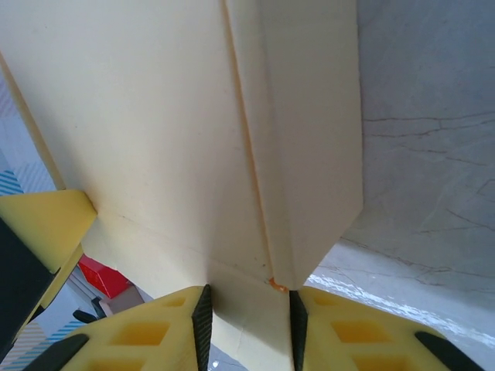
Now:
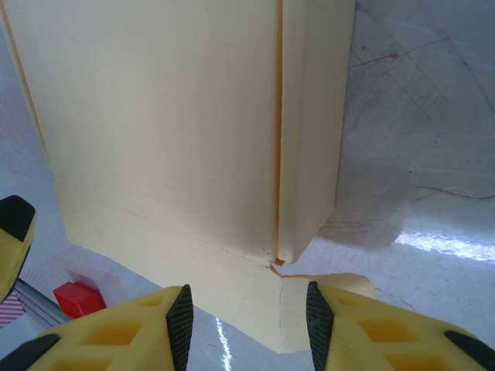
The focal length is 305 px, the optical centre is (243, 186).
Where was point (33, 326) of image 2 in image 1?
[73, 296]
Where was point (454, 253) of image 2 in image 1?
out of view
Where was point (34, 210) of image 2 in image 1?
moved
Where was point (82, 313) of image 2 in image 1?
[104, 284]
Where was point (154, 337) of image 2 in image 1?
on the gripper
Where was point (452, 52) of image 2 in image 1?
out of view
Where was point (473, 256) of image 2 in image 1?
out of view
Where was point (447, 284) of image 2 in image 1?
out of view
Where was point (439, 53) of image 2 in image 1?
out of view
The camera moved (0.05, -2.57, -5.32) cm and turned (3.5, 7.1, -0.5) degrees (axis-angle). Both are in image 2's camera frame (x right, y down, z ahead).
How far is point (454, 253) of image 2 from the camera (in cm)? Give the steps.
Same point in image 1: out of view, so can't triangulate
Estimated depth ≈ 10.5 cm
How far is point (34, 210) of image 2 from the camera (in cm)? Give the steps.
Same point in image 1: it moved, so can't triangulate
Estimated depth ≈ 18.0 cm
